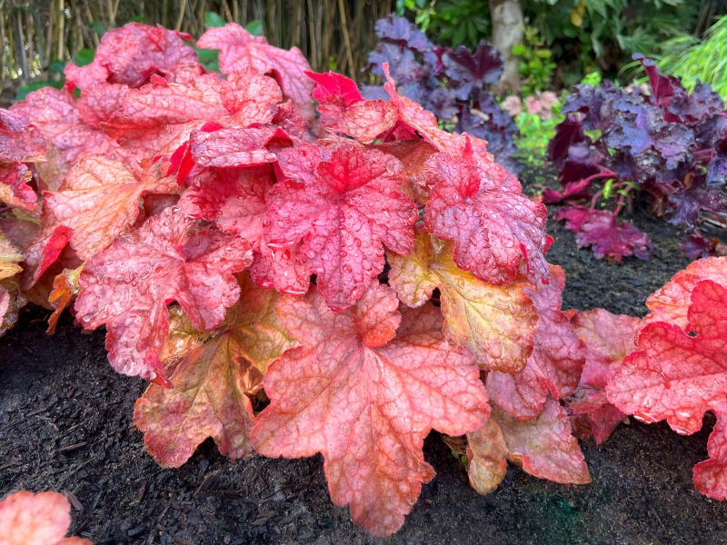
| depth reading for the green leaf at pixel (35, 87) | 935 mm. |
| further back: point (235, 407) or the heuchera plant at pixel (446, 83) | The heuchera plant at pixel (446, 83). |
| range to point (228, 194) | 531 mm. |
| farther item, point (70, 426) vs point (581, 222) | Point (581, 222). |
